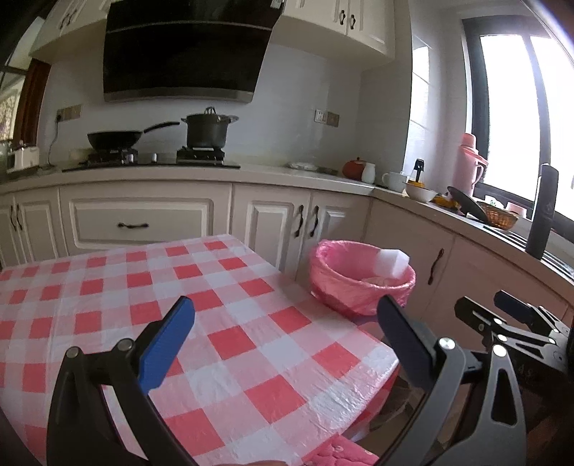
Guess how far the point at (404,167) is from the lens. Roughly is fine.
982 millimeters.
What's the distance from my viewpoint to the point at (348,80)? Roughly is fine.
1202 millimeters.
Which of the point at (244,94) and the point at (344,360) is the camera farther from?
The point at (244,94).
Given the point at (435,296) and the point at (235,219), return the one farther from the camera.
The point at (235,219).
What's the camera depth reading for the point at (217,286)? Roughly is fine.
419 millimeters.
